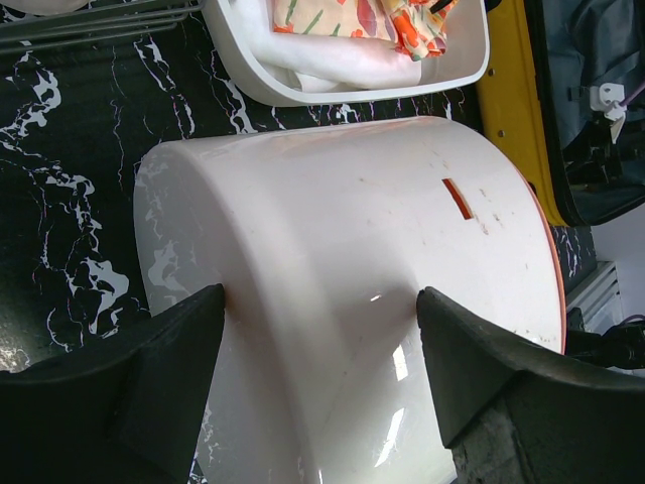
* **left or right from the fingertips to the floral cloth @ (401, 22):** right
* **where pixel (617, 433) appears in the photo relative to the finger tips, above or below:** below
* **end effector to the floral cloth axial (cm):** 31.0
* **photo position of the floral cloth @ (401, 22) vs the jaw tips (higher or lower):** higher
